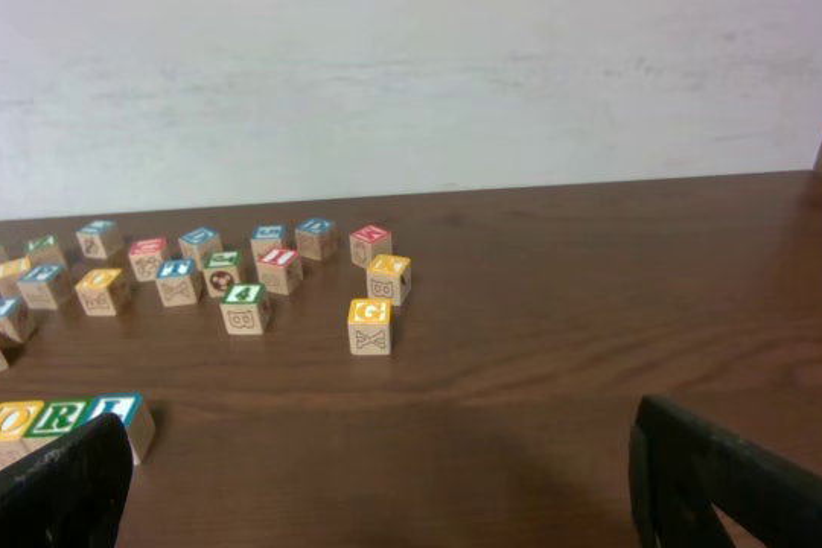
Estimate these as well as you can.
- 9 cm of clearance, enough for the wooden cube at [247, 311]?
- yes
